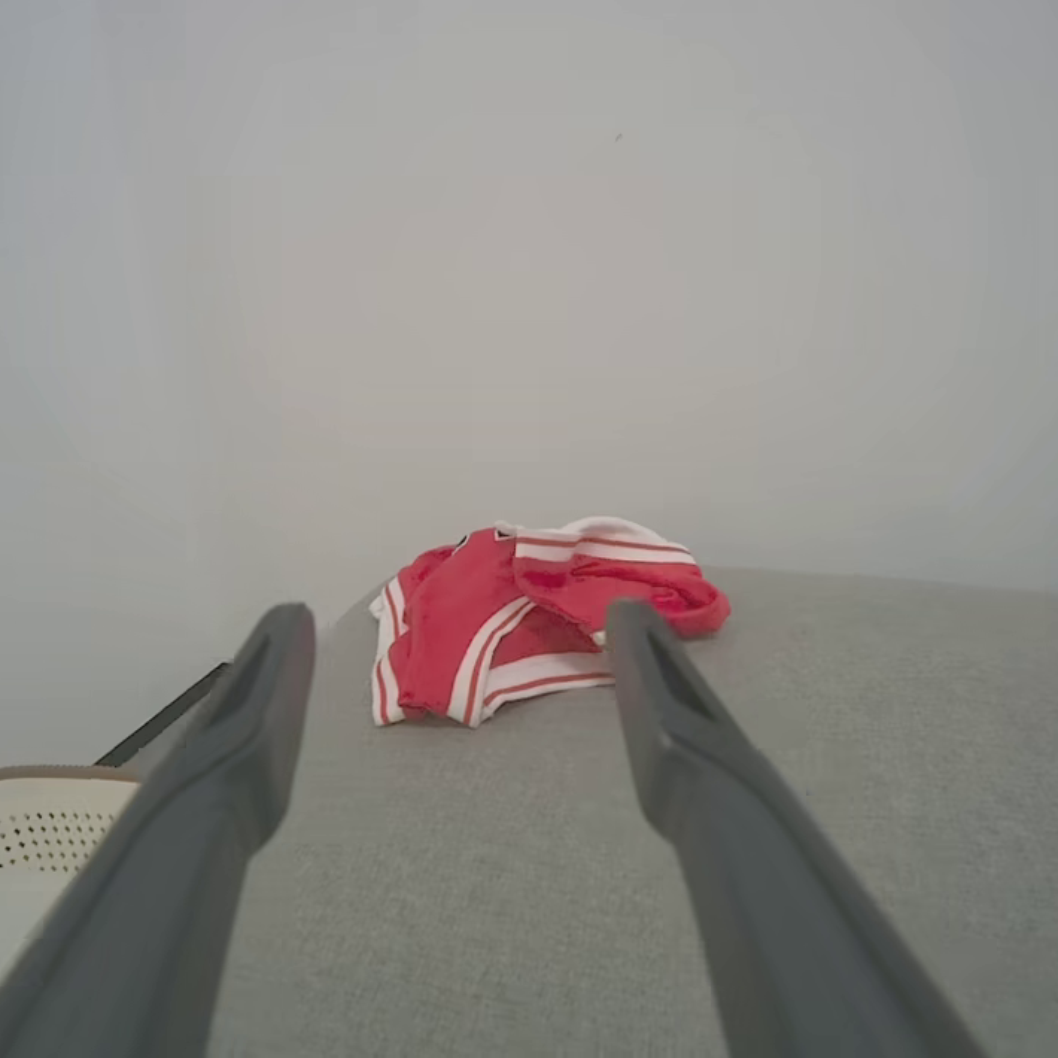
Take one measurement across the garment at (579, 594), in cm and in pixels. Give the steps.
Real size ≈ 21.3 cm
Edges: (375, 661), (692, 558)
Size in the image = √((692 - 375)² + (661 - 558)²) = 333 px
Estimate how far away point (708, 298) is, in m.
0.708
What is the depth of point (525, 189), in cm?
72.6
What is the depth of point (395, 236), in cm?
78.9
